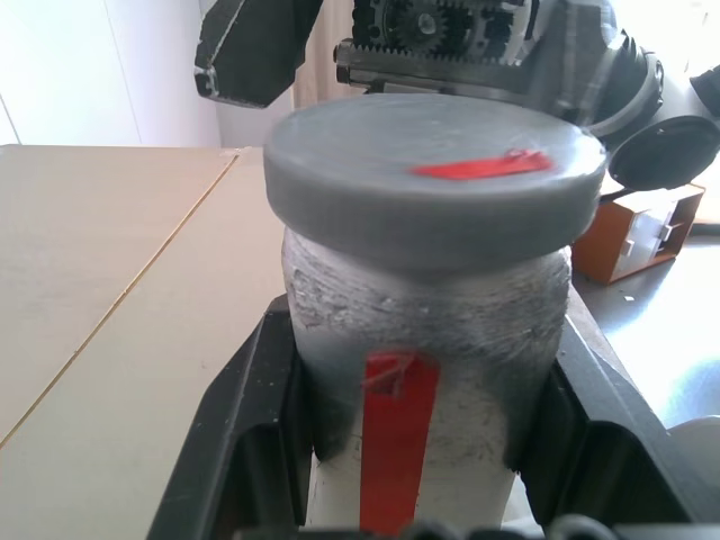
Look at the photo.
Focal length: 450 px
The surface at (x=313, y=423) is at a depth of 75 mm.
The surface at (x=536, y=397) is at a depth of 68 mm.
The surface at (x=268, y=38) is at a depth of 95 mm.
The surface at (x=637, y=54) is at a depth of 234 mm.
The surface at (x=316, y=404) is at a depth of 71 mm.
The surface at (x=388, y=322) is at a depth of 57 mm.
